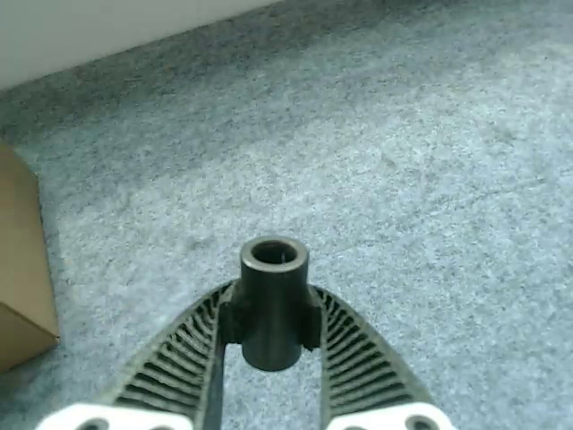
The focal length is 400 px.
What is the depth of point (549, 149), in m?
0.249
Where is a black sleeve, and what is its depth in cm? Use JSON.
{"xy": [273, 296], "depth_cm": 10.0}
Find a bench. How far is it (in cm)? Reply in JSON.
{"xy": [403, 134], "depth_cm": 27.3}
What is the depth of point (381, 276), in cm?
21.0
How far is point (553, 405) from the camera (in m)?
0.164
